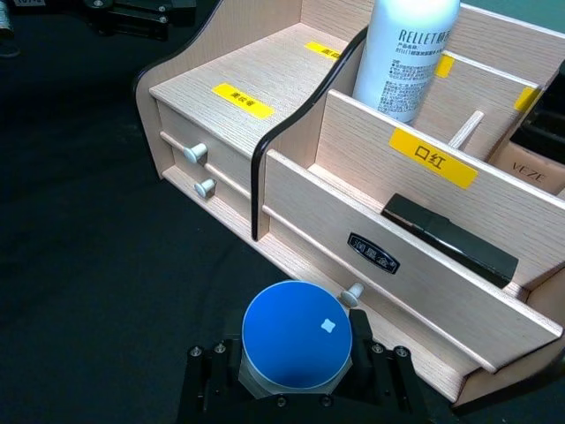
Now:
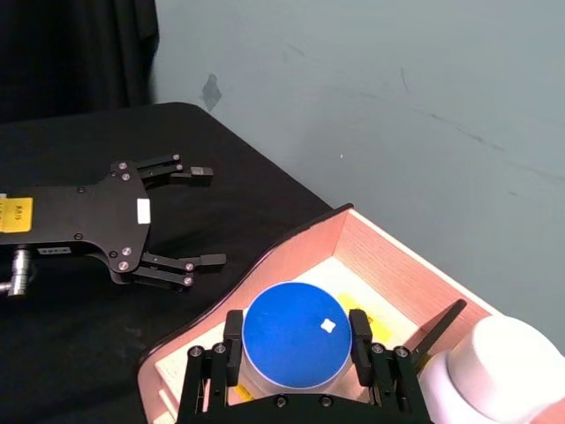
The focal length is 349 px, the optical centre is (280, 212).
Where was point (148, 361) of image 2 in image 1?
[141, 87]
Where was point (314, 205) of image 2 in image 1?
hidden
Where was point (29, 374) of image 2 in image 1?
[45, 160]
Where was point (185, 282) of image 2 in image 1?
[161, 20]
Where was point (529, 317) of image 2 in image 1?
hidden
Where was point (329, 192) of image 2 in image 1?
hidden
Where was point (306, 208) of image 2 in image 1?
hidden
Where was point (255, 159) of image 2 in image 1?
out of view
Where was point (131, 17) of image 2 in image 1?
out of view
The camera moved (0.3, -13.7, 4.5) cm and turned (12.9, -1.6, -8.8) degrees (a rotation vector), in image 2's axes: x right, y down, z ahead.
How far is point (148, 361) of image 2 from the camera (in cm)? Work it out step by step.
Same point in image 1: (141, 87)
Lens distortion: small
Without the rotation = (141, 87) rotated by (-12.9, 1.6, 8.8) degrees = (173, 153)
Disparity in y = 153 − 361 = -208 px
Pixels from centre = 153 − 212 = -59 px
Depth = (focal length × move down − pixels from centre × move ahead) ÷ disparity = (349 × (-13.7) − (-59) × 4.5) ÷ (-208) = (-4781.3 − (-265.5)) ÷ (-208) = -4515.8 ÷ (-208) = 21.7 cm
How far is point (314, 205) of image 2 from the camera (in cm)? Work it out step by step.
Same point in image 1: hidden, so can't triangulate
Estimated depth ≈ 52.5 cm
